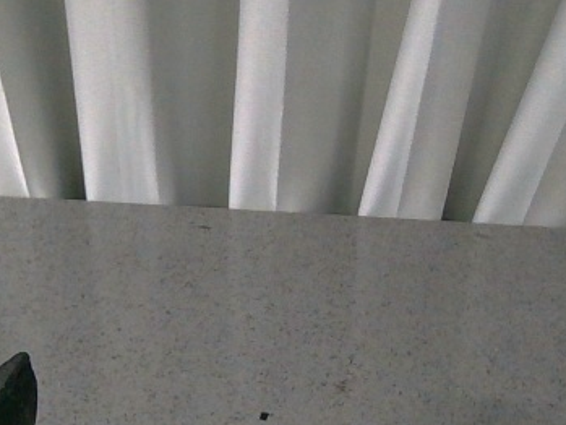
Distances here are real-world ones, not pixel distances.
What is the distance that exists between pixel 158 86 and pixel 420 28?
0.789 ft

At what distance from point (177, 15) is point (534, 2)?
1.046 feet

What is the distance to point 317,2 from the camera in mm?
572

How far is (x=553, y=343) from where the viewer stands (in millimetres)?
522

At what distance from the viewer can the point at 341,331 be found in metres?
0.514

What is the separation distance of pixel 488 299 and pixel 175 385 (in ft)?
0.923

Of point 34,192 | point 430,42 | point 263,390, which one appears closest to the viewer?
point 263,390

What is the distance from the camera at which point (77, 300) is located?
523 mm

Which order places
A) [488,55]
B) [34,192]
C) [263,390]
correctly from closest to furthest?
[263,390]
[488,55]
[34,192]

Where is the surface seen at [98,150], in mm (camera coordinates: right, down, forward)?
(-185, -62, 640)

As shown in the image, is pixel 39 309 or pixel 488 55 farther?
pixel 488 55

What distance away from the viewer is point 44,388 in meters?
0.437

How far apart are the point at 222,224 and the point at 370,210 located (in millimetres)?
154

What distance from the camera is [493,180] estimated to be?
2.170 feet

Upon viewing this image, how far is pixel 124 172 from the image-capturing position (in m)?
0.652

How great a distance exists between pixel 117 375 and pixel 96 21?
0.309 meters

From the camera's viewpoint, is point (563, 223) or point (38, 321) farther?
point (563, 223)

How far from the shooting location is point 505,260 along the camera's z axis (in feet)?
2.037

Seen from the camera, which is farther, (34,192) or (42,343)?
(34,192)

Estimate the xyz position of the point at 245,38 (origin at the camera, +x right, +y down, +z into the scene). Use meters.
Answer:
(-0.033, -0.152, 0.574)

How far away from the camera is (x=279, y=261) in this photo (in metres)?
0.593

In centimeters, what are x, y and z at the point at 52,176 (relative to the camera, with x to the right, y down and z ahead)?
(-24.5, -3.9, 67.7)

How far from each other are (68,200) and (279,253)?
23.5cm
